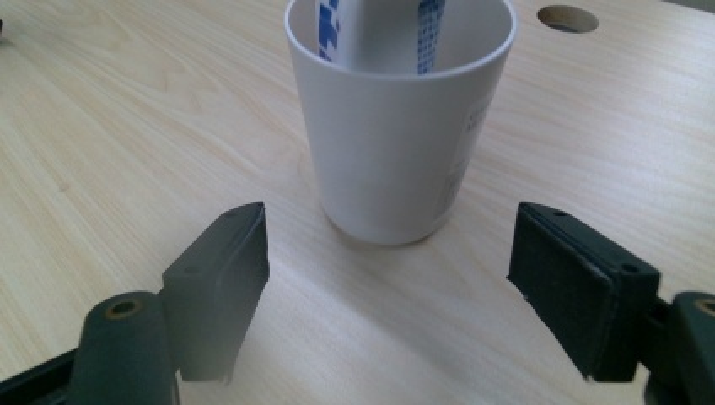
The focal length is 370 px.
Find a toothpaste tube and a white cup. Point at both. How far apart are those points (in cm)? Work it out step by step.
Toothpaste tube: pixel (378, 34), depth ≈ 9.6 cm
White cup: pixel (393, 122), depth ≈ 11.1 cm
Offset in the image plane ≈ 2.1 cm
Depth offset = 11.1 − 9.6 = 1.5 cm
Straight-line distance = √(offset in the image plane² + depth offset²) = √(2.1² + 1.5²) = 2.6 cm
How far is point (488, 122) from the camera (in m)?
0.23
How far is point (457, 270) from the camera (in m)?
0.17
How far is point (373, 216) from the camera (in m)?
0.16
